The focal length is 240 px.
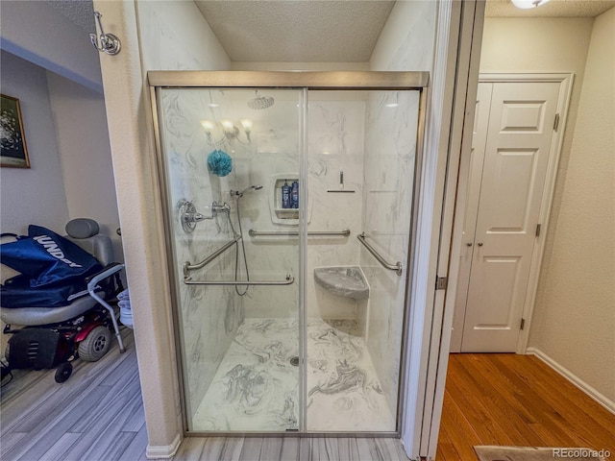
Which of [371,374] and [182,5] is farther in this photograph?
[371,374]

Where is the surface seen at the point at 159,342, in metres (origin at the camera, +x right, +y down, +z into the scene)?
(-0.73, 0.55, 1.19)

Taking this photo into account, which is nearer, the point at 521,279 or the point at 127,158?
the point at 127,158

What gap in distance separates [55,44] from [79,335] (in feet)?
6.81

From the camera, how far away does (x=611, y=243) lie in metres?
1.49

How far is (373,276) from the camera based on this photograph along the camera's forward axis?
1987 mm

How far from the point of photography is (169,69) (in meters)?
1.29

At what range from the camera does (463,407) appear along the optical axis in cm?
156

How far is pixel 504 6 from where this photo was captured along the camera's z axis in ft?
4.98

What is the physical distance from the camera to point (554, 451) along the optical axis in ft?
4.22

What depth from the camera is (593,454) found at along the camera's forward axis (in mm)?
1272

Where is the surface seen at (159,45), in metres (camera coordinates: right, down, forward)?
(-0.72, -0.90, 1.17)

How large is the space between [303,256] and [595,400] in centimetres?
214

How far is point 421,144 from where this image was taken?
1121 millimetres

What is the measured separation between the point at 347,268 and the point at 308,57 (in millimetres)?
2004

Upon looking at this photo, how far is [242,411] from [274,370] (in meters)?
0.30

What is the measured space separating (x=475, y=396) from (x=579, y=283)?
1057 mm

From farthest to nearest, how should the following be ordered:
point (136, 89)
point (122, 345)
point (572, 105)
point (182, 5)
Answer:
1. point (122, 345)
2. point (572, 105)
3. point (182, 5)
4. point (136, 89)

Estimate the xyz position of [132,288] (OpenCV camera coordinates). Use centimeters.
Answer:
(-81, 27, 111)

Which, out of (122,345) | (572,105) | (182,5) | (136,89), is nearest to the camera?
(136,89)

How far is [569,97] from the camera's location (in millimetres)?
1654

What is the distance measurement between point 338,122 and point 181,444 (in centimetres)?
257
